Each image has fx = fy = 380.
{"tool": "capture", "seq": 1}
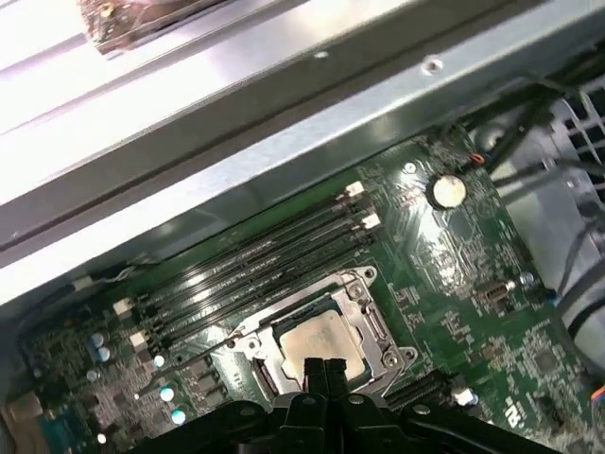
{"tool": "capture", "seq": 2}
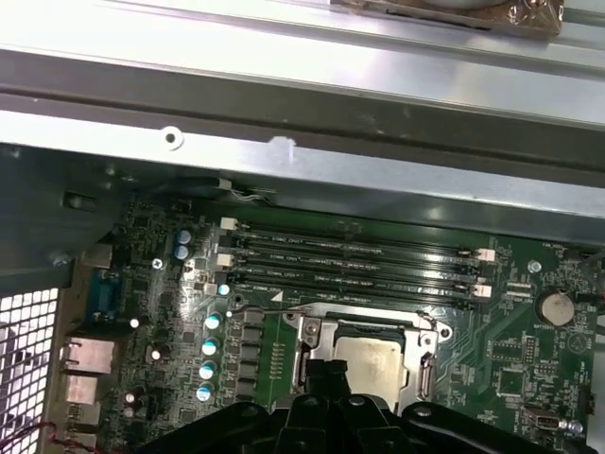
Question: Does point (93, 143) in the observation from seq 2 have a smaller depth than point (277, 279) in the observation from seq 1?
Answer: Yes

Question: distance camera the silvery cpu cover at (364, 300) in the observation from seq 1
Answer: 22.5cm

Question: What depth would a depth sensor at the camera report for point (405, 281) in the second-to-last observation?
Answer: 23.1cm

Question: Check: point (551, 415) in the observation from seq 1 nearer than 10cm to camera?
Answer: No

